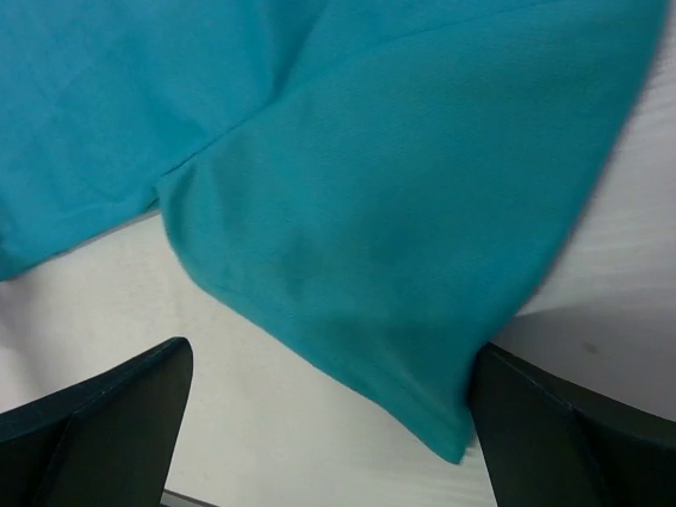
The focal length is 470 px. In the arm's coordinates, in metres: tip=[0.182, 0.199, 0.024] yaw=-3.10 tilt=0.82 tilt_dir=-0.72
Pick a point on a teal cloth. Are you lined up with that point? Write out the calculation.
Teal cloth: at (370, 171)
Going straight down, the gripper lands at: (358, 320)
Offset right in the picture: about 0.002 m
Offset up in the picture: about 0.052 m
Picture right, in the arm's axes = (cos(yaw), sin(yaw)) = (cos(-3.10), sin(-3.10)) = (-0.999, -0.042)
Picture up, in the arm's axes = (-sin(yaw), cos(yaw)) = (0.042, -0.999)
Move = offset right * picture right + offset up * picture up = 0.002 * (-0.999, -0.042) + 0.052 * (0.042, -0.999) = (0.000, -0.052) m
New position = tip + move = (0.182, 0.199) + (0.000, -0.052) = (0.182, 0.147) m
Distance to move = sqrt(0.000^2 + (-0.052)^2) = 0.052 m
Lined up (within 0.02 m)? 0.052 >= 0.02, so no
